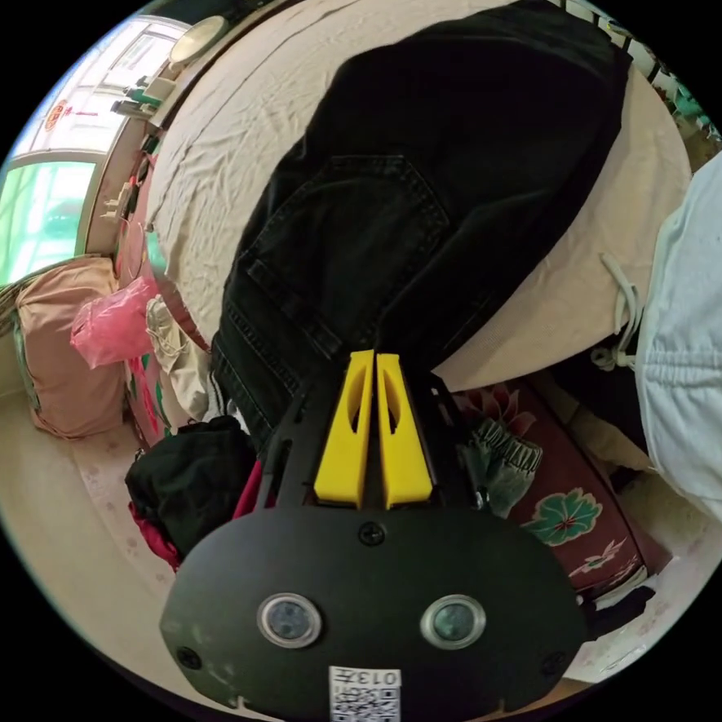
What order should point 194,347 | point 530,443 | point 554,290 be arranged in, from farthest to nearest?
1. point 194,347
2. point 530,443
3. point 554,290

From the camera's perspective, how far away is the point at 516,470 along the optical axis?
0.784 feet

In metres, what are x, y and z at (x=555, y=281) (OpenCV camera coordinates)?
(0.184, -0.075, 0.161)

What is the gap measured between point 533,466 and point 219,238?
0.59m

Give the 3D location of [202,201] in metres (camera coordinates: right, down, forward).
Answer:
(-0.318, -0.310, 0.322)

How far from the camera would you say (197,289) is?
361 mm

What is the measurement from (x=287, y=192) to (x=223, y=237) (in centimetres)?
19.3

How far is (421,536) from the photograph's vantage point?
0.04m

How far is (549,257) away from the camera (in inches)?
6.16

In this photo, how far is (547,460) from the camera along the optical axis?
27.1 cm

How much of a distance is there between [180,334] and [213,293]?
11.50 inches

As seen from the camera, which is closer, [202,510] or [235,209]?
[202,510]

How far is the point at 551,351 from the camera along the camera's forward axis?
0.18 metres

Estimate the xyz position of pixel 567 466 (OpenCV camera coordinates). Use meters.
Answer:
(0.342, 0.180, 0.261)

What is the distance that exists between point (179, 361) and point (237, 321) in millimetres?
495

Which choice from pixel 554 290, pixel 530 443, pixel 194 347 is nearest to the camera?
pixel 554 290

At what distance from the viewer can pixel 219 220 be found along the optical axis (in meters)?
0.31

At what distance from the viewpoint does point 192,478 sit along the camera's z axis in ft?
0.73

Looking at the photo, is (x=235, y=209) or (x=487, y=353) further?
(x=235, y=209)

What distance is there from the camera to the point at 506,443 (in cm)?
26.4

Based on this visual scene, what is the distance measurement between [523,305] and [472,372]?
0.08 meters

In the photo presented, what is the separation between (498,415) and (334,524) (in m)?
0.31
